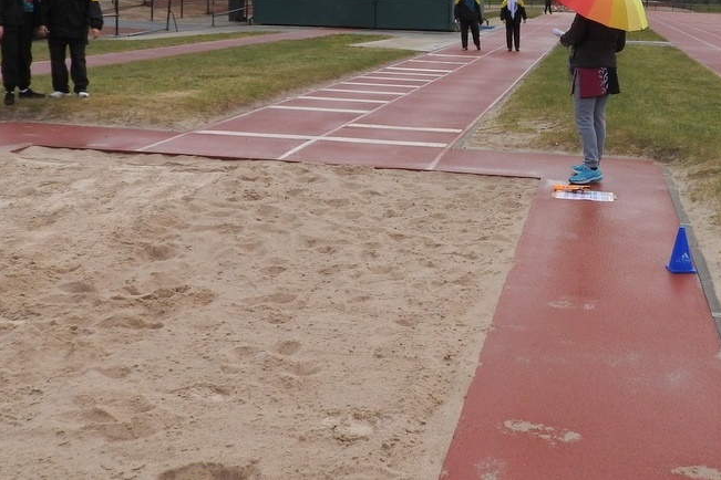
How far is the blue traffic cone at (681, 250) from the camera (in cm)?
606.6
